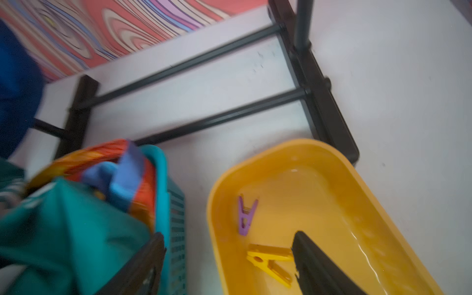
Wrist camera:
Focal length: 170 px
Given the location of the purple clothespin near x=246, y=217, what camera-frame translation (left/right, up/down, forward/back) would bring the yellow clothespin near x=271, y=263 to it? (in inches) Use signs: + is right and up and forward.
-1.1, +1.7, +1.1

in the photo, which way should the gripper shift sideways to get in line with the yellow tray near x=357, y=193?
right

Say whether the yellow tray near x=357, y=193 appears up or down from the yellow clothespin near x=271, y=263 in the image.
up

